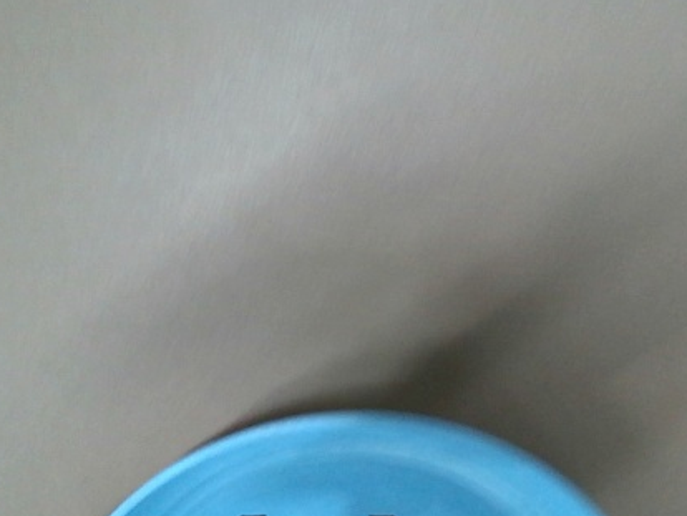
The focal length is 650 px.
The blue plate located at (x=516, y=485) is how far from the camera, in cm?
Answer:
Roughly 19.1 centimeters
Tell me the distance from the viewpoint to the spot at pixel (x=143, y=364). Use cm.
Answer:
Roughly 20.3 centimeters
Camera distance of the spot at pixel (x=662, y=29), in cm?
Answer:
Roughly 19.3 centimeters
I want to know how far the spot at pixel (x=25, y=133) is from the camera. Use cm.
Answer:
Roughly 19.7 centimeters
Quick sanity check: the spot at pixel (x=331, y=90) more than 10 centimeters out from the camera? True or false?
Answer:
True
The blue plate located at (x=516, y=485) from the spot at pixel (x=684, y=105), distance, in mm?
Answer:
Roughly 126 millimeters
